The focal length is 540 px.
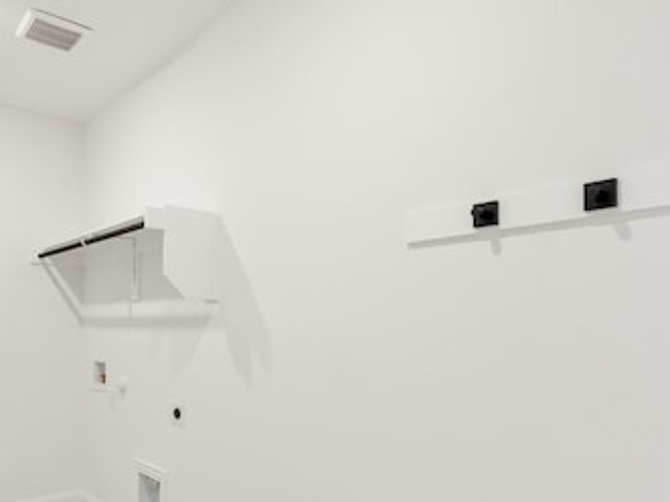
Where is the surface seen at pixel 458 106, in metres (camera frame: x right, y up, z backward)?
(0.33, 0.40, -1.70)

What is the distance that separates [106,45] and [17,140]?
46.0 inches

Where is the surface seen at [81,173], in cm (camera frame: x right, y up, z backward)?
(-180, 55, -368)

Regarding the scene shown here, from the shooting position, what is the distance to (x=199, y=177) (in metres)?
2.60

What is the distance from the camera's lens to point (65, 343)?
3.44 meters

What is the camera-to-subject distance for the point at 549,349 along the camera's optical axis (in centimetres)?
144

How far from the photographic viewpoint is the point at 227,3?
8.20 feet

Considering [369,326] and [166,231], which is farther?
[166,231]

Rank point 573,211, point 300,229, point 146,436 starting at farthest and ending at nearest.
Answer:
1. point 146,436
2. point 300,229
3. point 573,211

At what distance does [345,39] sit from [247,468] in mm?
1695

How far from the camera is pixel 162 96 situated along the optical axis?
292 cm

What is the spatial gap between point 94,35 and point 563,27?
2121 mm

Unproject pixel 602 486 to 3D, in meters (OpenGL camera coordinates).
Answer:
(0.60, -0.55, -1.32)

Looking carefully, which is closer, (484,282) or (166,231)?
(484,282)

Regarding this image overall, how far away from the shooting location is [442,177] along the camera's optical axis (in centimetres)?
171

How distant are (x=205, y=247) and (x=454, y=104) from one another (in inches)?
46.9

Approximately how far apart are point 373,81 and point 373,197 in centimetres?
38

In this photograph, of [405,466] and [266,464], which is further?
[266,464]

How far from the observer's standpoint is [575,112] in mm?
1475

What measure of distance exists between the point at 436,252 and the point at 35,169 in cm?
295

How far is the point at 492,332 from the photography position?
5.05 feet

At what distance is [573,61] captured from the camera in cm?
150

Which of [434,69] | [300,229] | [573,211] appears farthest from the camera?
[300,229]
